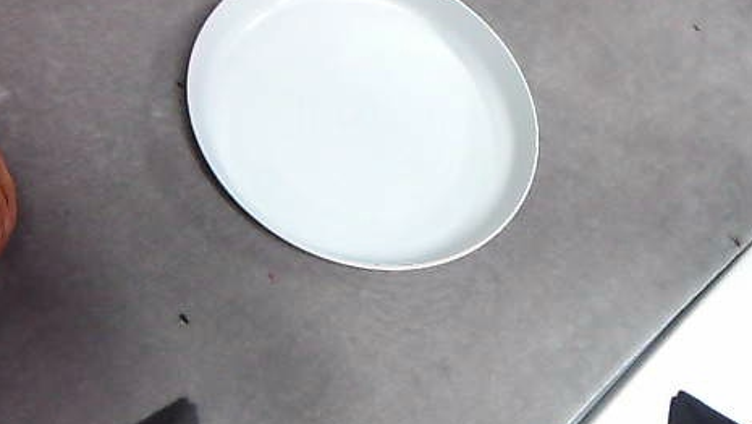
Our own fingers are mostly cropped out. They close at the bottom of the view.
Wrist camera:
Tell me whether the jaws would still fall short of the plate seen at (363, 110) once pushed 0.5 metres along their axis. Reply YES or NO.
NO
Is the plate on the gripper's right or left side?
left
